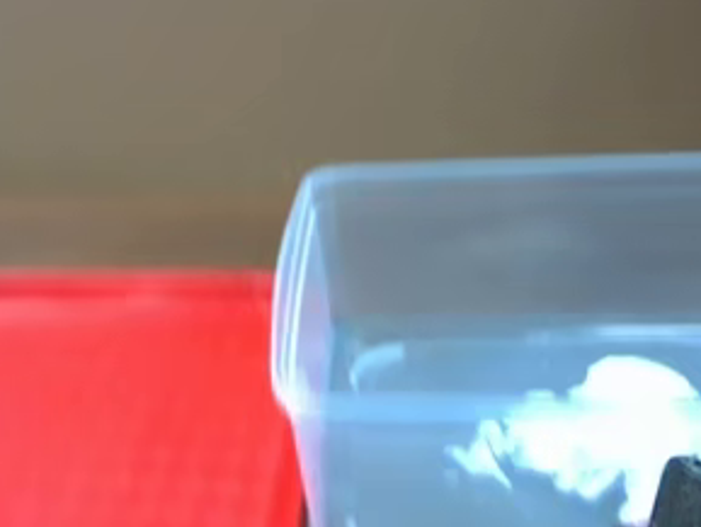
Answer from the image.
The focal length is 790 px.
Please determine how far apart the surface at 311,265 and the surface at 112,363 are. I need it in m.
approx. 0.151 metres
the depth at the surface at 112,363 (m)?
approx. 0.427 metres
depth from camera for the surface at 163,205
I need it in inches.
approx. 24.5 inches
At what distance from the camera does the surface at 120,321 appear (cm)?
approx. 46.2 centimetres
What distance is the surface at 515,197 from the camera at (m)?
approx. 0.390 metres
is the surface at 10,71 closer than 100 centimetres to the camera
yes
